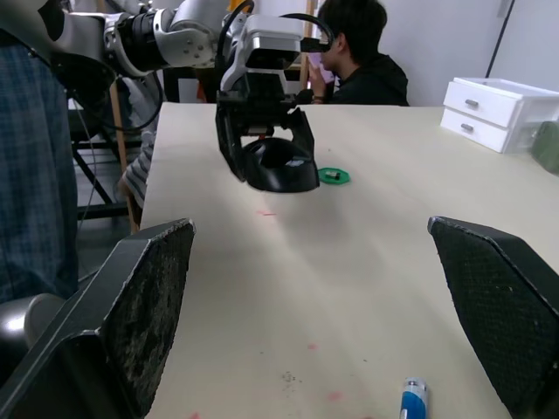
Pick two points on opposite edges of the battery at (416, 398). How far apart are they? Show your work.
Actual span ≈ 1.5 cm
Endpoints: (402, 398), (428, 398)
Span in the image = 428 - 402 = 26 px
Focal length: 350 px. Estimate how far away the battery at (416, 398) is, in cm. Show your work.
Distance = focal length × actual span / span in the image = 350 × 1.5 / 26 = 20.2 cm
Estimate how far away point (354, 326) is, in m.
0.243
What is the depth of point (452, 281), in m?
0.091
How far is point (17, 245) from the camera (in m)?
0.689
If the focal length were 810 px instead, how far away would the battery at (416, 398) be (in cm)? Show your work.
Distance = focal length × actual span / span in the image = 810 × 1.5 / 26 = 46.7 cm
